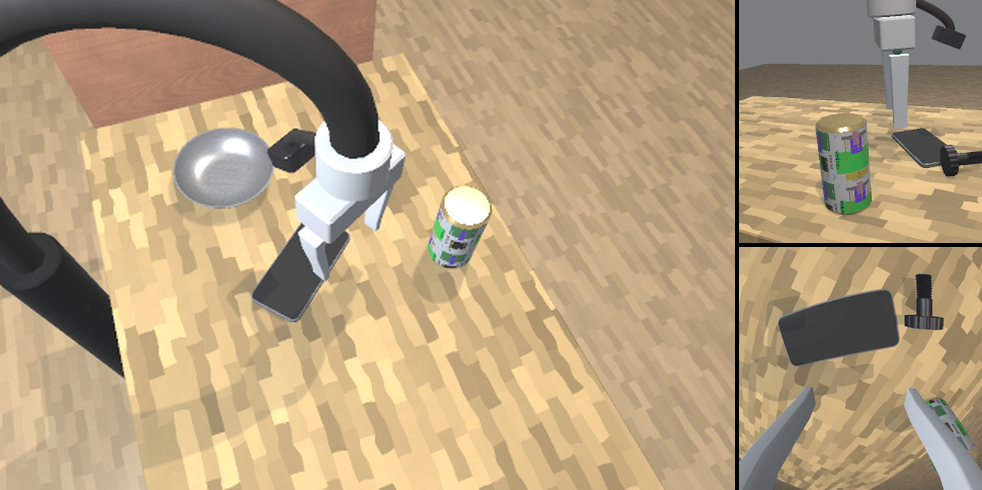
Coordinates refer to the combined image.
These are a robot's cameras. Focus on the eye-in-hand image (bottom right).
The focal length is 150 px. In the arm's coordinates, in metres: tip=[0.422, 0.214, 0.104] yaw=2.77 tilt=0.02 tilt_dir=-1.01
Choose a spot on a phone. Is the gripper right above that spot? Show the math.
Phone: pixel (840, 327)
Going straight down, the gripper lands at: (861, 366)
Offset right in the image ~ -0.027 m
Offset up in the image ~ 0.056 m
Image right, in the arm's axes = (cos(yaw), sin(yaw)) = (cos(2.77), sin(2.77)) = (-0.932, 0.363)
Image up, in the arm's axes = (-sin(yaw), cos(yaw)) = (-0.363, -0.932)
Move = offset right * image right + offset up * image up = -0.027 * (-0.932, 0.363) + 0.056 * (-0.363, -0.932) = (0.005, -0.062) m
New position = tip + move = (0.422, 0.214) + (0.005, -0.062) = (0.427, 0.152) m
Distance to move = sqrt(0.005**2 + (-0.062)**2) = 0.062 m
Lined up (within 0.02 m)? 0.062 >= 0.02, so no
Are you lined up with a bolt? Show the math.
Bolt: pixel (924, 306)
Going straight down, the gripper lands at: (861, 366)
Offset right in the image ~ 0.069 m
Offset up in the image ~ 0.087 m
Image right, in the arm's axes = (cos(yaw), sin(yaw)) = (cos(2.77), sin(2.77)) = (-0.932, 0.363)
Image up, in the arm's axes = (-sin(yaw), cos(yaw)) = (-0.363, -0.932)
Move = offset right * image right + offset up * image up = 0.069 * (-0.932, 0.363) + 0.087 * (-0.363, -0.932) = (-0.096, -0.056) m
New position = tip + move = (0.422, 0.214) + (-0.096, -0.056) = (0.326, 0.158) m
Distance to move = sqrt((-0.096)**2 + (-0.056)**2) = 0.111 m
Lined up (within 0.02 m)? 0.111 >= 0.02, so no
